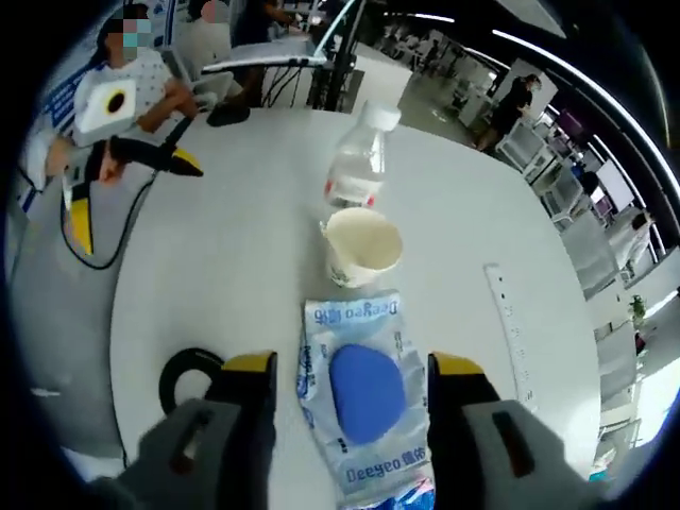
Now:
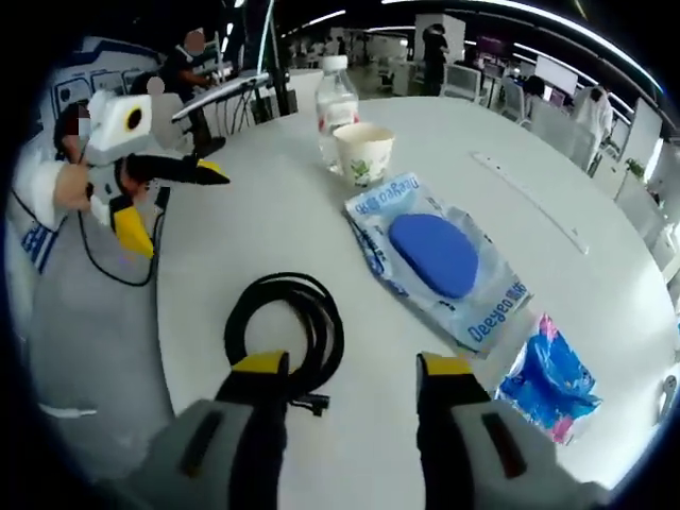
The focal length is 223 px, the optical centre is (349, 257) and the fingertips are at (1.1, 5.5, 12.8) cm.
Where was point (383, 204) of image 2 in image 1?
[345, 319]
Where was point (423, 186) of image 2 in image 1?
[400, 315]
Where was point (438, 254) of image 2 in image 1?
[364, 402]
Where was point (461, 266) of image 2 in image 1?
[380, 417]
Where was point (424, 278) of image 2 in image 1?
[338, 415]
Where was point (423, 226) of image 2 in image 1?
[369, 366]
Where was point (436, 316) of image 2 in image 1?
[327, 450]
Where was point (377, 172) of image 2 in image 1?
[356, 284]
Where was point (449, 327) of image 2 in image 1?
[332, 463]
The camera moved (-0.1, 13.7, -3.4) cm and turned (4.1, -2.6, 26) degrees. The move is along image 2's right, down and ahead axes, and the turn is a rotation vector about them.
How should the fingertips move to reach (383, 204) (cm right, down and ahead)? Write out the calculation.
In image 1: (345, 319)
Lens distortion: small
Without the rotation = (345, 319) rotated by (-4.1, 2.6, -26) degrees = (387, 329)
Disparity in y = 329 - 204 = 125 px
Pixels from centre = 329 - 257 = 72 px
Depth = (focal length · move down - pixels from centre · move ahead) / disparity = (223 · 13.7 - 72 · (-3.4)) / 125 = (3055.1 - (-244.8)) / 125 = 3299.9 / 125 = 26.4 cm
Right of the camera ≈ 4.1 cm
Down from the camera ≈ -6.5 cm
From the fingertips = (right, down, depth) - fingertips = (4.1, -6.5, 26.4) - (1.1, 5.5, 12.8) = (3.0, -12.0, 13.6) cm
Would closing now pinch that exact spot? no
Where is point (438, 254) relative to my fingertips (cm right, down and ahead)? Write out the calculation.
In image 1: (364, 402)
Lens distortion: too large to triangulate
Depth by eye ≈ 20.9 cm
Right of the camera ≈ 8.8 cm
Down from the camera ≈ -0.3 cm
From the fingertips = (right, down, depth) - fingertips = (8.8, -0.3, 20.9) - (1.1, 5.5, 12.8) = (7.7, -5.8, 8.1) cm
Would closing now pinch that exact spot? no
